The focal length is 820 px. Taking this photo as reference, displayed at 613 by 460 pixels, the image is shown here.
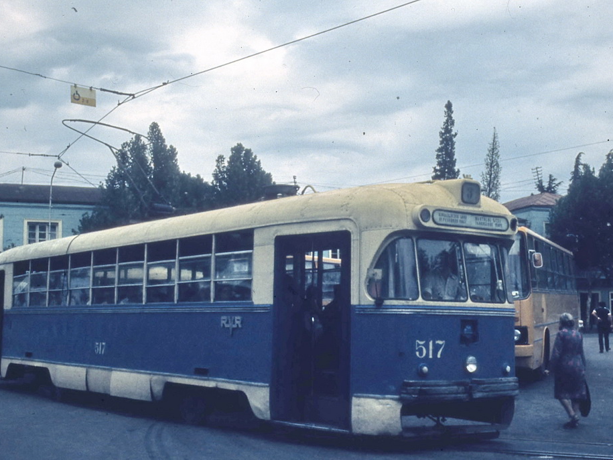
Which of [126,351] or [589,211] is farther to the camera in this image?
[589,211]

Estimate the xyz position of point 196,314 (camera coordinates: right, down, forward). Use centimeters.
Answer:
(-146, 113, 1093)

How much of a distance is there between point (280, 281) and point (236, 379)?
137 cm

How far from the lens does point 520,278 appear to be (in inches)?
623

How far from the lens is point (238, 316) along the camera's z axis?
1019 cm

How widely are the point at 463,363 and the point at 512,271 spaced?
7248 mm

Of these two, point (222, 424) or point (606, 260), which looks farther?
point (606, 260)

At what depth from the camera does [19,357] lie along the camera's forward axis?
16064 mm

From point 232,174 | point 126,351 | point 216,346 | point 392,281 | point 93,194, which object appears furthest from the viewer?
point 93,194

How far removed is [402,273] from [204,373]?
10.9ft

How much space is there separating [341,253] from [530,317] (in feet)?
24.7

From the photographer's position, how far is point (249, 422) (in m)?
11.0

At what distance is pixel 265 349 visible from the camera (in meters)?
9.71

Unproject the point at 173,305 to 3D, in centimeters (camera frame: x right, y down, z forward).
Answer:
(-185, 105, 1142)

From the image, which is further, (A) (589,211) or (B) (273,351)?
(A) (589,211)

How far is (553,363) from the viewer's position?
11.3 metres

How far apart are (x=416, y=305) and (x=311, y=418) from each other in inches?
79.3

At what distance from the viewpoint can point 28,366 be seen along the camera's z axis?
52.2 ft

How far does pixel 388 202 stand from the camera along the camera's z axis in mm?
8924

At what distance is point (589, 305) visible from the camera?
2213 inches

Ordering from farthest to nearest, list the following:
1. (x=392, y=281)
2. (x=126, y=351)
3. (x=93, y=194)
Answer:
(x=93, y=194) → (x=126, y=351) → (x=392, y=281)

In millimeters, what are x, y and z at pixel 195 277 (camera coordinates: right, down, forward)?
(-1489, 636, 11047)

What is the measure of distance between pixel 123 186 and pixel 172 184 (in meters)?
2.68
